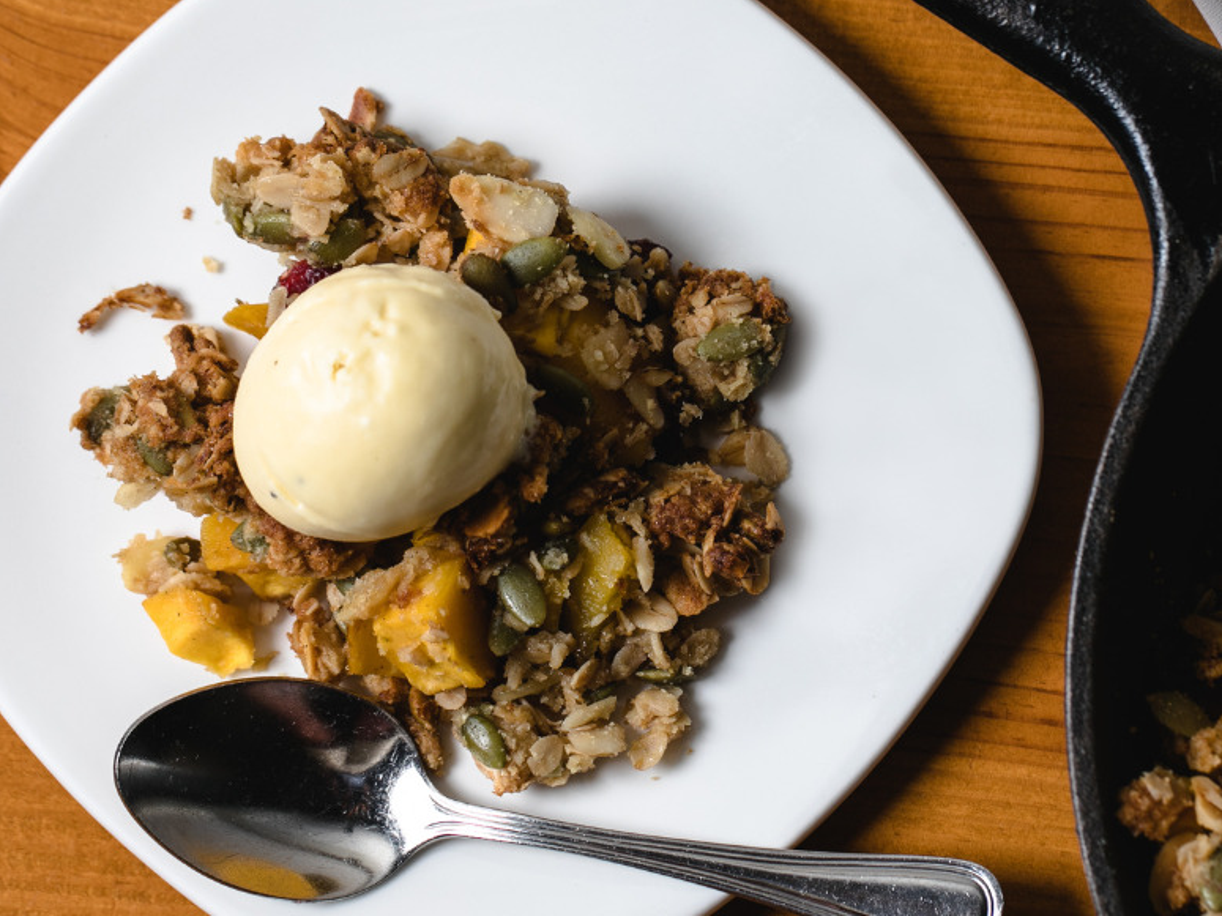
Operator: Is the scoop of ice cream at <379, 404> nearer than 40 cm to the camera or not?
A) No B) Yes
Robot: B)
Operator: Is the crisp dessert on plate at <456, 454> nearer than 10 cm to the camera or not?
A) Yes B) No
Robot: B)
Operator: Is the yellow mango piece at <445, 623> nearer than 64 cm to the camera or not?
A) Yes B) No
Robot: A)
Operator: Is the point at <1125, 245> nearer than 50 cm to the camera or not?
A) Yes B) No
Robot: A)
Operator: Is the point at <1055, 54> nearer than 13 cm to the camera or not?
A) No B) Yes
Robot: A)
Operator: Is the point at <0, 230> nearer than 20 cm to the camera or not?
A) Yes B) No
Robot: B)
